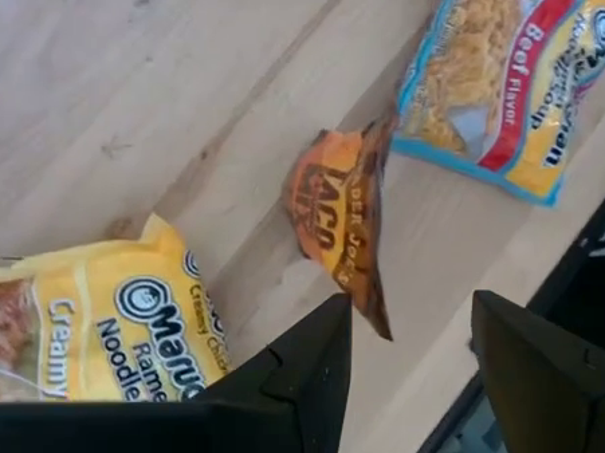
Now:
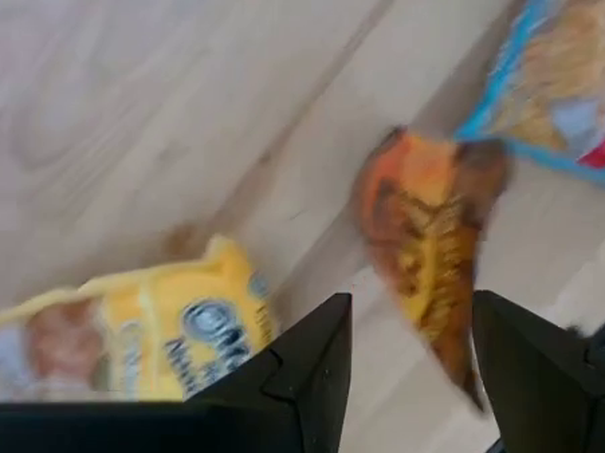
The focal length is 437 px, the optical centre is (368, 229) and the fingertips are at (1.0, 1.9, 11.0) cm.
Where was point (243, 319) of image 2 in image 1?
[177, 297]
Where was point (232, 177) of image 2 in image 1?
[172, 169]
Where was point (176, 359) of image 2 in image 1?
[107, 339]
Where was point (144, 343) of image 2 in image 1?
[74, 323]
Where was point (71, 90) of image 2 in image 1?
[19, 85]
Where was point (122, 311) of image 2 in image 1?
[54, 290]
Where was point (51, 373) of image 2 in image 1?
out of view
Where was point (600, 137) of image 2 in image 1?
[492, 140]
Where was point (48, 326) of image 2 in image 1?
out of view
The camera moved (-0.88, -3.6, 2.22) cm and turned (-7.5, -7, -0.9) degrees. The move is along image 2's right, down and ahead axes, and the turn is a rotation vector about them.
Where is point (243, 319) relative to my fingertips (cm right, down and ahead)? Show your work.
Same point in image 1: (177, 297)
Lens distortion: small
Without the rotation = (177, 297) rotated by (7.5, 7, 0.9) degrees = (239, 235)
Parallax in y = 235 - 319 = -84 px
Pixels from centre = 235 - 229 = 6 px
Depth = (focal length · move down - pixels from centre · move ahead) / parallax = (437 · (-3.6) - 6 · 2.22) / (-84) = (-1573.2 - 13.32) / (-84) = -1586.52 / (-84) = 18.9 cm
Right of the camera = (x - centre x) · depth / focal length = (243 - 368) · 18.9 / 437 = -5.4 cm
Down from the camera = (y - centre y) · depth / focal length = (319 - 229) · 18.9 / 437 = 3.9 cm
Offset = (right, down, depth) - fingertips = (-5.4, 3.9, 18.9) - (1.0, 1.9, 11.0) = (-6.4, 2.0, 7.9) cm
Is that point where the fingertips would close? no
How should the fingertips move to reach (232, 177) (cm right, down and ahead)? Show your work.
Same point in image 1: (172, 169)
Lens distortion: small
Without the rotation = (172, 169) rotated by (7.5, 7, 0.9) degrees = (230, 111)
Parallax in y = 111 - 177 = -66 px
Pixels from centre = 111 - 229 = -118 px
Depth = (focal length · move down - pixels from centre · move ahead) / parallax = (437 · (-3.6) - (-118) · 2.22) / (-66) = (-1573.2 - (-261.96)) / (-66) = -1311.24 / (-66) = 19.9 cm
Right of the camera = (x - centre x) · depth / focal length = (232 - 368) · 19.9 / 437 = -6.2 cm
Down from the camera = (y - centre y) · depth / focal length = (177 - 229) · 19.9 / 437 = -2.4 cm
Offset = (right, down, depth) - fingertips = (-6.2, -2.4, 19.9) - (1.0, 1.9, 11.0) = (-7.2, -4.3, 8.9) cm
Is that point where the fingertips would close? no
